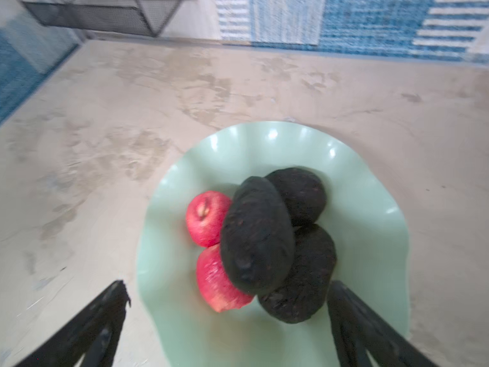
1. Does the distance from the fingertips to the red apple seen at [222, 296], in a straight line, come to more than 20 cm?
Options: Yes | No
No
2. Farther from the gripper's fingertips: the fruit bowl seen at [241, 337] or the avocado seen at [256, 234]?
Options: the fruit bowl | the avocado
the fruit bowl
